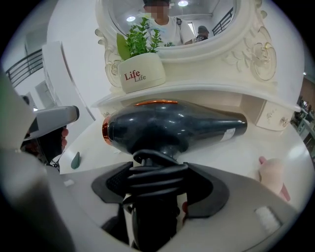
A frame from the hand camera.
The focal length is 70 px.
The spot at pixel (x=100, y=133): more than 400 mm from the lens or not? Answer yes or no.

no

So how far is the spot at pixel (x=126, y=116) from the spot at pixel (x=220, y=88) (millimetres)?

162 mm

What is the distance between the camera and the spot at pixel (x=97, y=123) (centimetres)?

33.0 cm

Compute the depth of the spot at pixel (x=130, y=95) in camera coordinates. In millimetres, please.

175 mm

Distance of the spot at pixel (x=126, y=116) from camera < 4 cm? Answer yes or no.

no

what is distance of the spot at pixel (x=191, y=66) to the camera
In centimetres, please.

16.9 cm

